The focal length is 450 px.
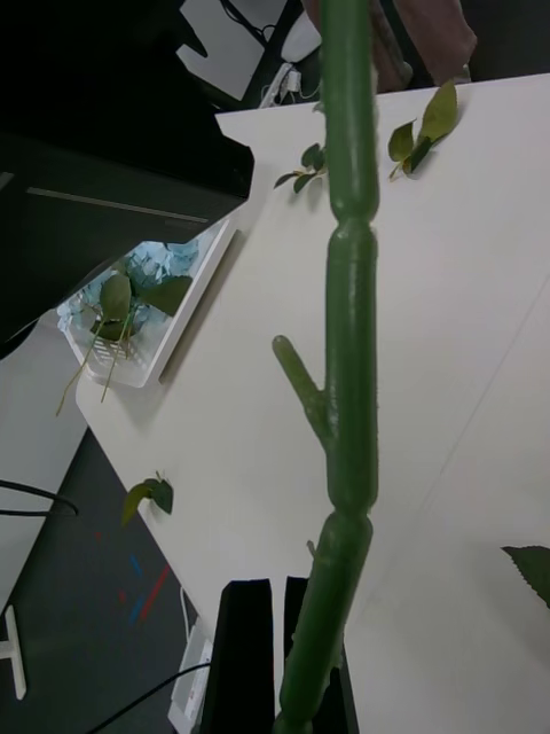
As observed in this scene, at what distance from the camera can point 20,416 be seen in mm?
2446

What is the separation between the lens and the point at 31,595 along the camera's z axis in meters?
2.71

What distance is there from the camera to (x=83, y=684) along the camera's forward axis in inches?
81.60

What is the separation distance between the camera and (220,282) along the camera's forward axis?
0.76m

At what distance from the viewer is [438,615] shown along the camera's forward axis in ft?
1.24

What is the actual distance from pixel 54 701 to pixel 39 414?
4.725 ft

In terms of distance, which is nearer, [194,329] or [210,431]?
[210,431]

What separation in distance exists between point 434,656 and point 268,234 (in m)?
0.58

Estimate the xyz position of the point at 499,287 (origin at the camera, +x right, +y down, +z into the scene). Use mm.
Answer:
(216, -76, 420)

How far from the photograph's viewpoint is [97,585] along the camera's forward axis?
2.22 m

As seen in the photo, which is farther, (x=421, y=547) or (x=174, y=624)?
(x=174, y=624)

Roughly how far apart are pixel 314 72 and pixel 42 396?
217.6 centimetres

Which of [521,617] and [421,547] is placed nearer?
[521,617]

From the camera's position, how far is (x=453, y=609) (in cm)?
37.0

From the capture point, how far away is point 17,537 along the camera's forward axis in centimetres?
275.6

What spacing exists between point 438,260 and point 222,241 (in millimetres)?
375

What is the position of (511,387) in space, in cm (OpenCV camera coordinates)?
(21.0, 1.6, 38.7)

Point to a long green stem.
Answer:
[350,287]
